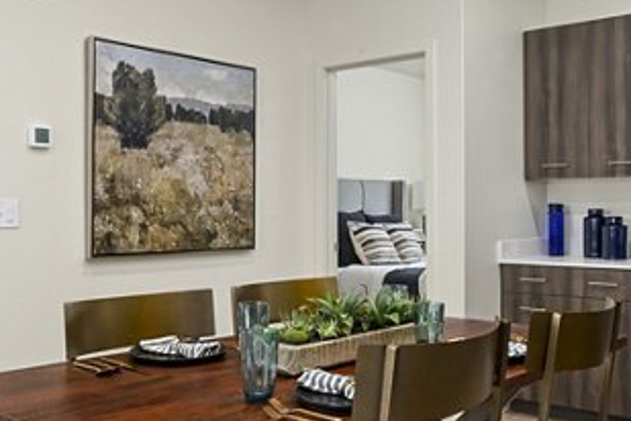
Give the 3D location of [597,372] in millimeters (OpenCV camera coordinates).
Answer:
(1442, 830, 3949)

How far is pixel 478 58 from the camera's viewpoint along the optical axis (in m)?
4.14

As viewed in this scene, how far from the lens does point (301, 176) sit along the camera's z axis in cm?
468

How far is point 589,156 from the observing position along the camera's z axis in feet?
14.1

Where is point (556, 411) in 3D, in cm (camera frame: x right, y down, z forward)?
(134, 112, 429)

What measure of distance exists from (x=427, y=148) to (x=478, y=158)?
0.91 ft

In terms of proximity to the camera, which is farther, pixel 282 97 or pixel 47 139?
pixel 282 97

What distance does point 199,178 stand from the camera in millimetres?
4061

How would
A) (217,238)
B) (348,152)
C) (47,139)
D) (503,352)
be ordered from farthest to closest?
(348,152)
(217,238)
(47,139)
(503,352)

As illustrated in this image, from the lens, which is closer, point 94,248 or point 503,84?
point 94,248

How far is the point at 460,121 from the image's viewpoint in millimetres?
4046

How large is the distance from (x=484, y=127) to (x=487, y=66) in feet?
1.09

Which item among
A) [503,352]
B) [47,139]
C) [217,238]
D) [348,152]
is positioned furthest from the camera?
[348,152]

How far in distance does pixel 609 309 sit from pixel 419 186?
6276 millimetres

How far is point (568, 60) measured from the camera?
4.36 meters

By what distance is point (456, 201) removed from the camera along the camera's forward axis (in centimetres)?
406

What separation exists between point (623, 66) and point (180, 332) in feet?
9.48

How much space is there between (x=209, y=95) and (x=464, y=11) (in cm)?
139

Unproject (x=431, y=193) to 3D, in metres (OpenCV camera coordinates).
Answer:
(0.62, -0.09, 4.16)

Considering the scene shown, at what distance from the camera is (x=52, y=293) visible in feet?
11.5

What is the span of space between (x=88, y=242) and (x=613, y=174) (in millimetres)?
2725

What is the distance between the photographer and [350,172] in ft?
24.4
